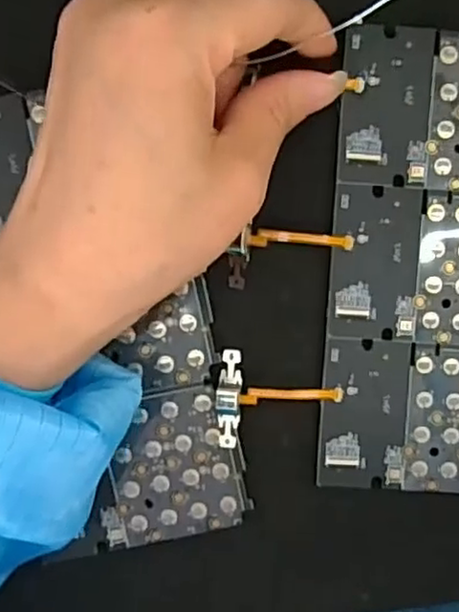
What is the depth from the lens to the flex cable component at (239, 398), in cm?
24.6
